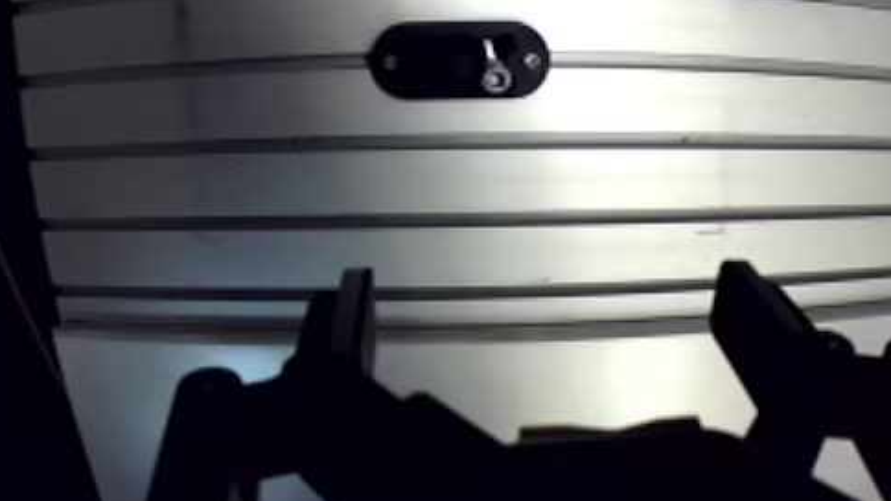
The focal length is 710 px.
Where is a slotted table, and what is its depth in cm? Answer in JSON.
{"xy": [381, 236], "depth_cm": 44.5}
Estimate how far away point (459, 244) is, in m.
0.447
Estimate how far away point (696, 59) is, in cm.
41.7
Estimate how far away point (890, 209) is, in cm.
44.6
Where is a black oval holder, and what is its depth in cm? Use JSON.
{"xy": [429, 59], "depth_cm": 39.7}
